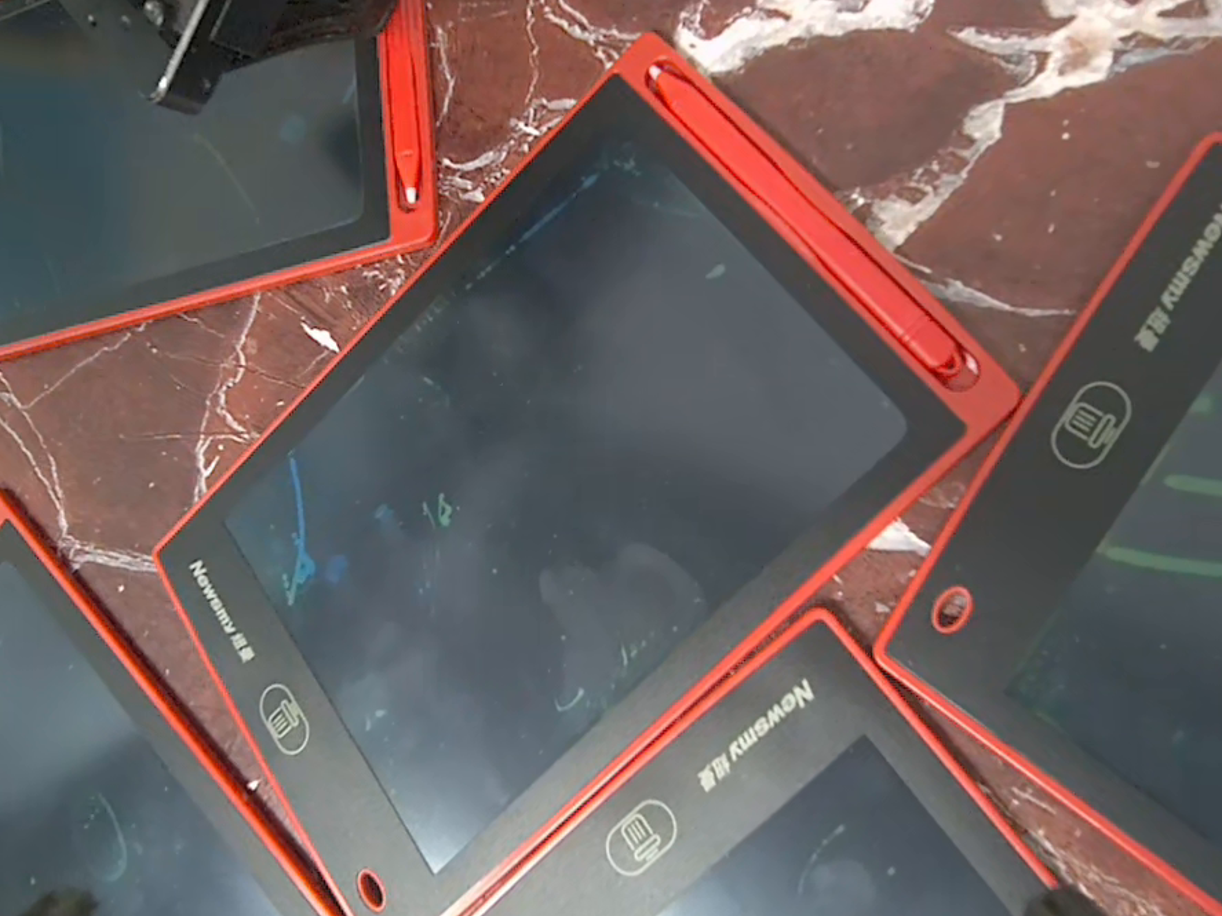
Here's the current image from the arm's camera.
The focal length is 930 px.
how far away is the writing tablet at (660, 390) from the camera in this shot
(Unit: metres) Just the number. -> 0.26
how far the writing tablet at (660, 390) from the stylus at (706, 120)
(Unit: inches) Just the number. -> 3
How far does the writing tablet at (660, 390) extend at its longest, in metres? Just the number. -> 0.22
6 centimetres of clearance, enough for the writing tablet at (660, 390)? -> no
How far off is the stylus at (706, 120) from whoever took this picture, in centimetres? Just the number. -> 27
